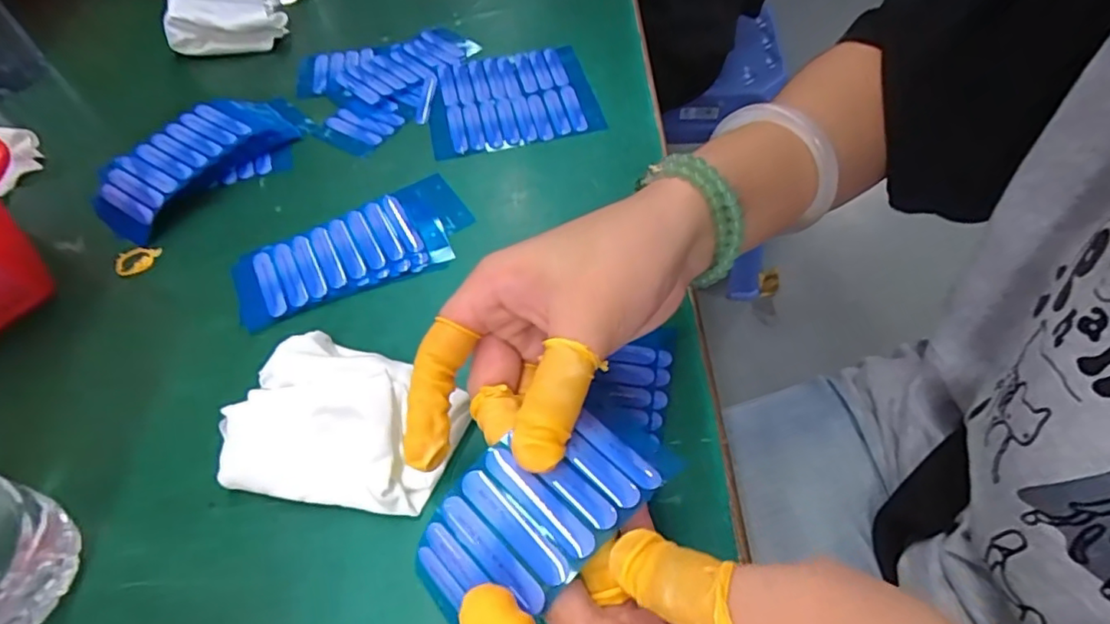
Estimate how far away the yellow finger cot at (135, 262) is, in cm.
36.0
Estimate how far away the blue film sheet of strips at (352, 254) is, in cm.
35.3
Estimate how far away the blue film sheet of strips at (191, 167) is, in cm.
39.5
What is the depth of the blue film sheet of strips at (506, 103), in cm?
43.1
